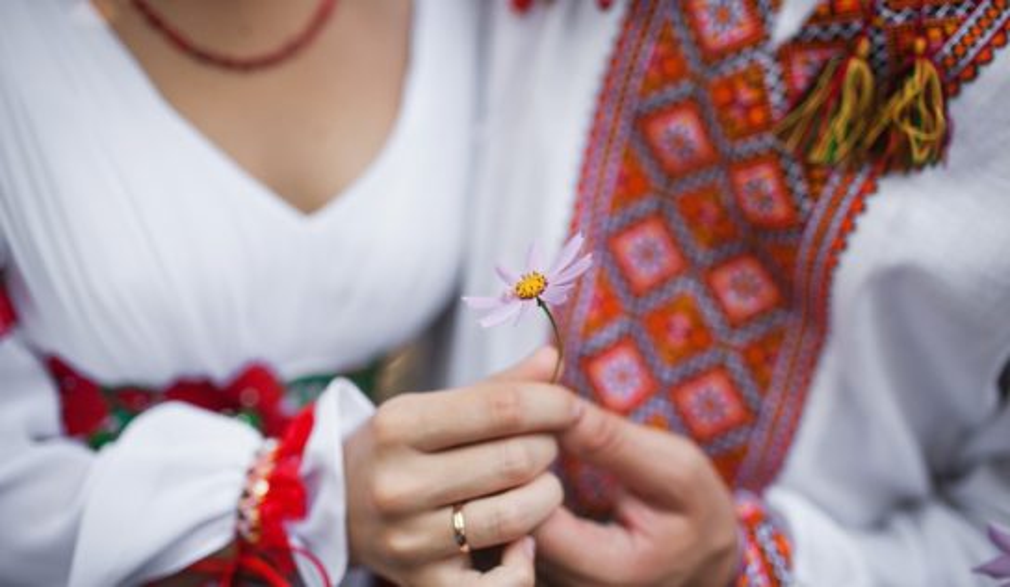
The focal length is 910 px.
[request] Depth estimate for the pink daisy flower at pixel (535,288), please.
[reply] 12.4in
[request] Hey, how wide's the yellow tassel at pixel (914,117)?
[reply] 1.3in
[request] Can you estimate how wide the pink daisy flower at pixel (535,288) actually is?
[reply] 1.7in
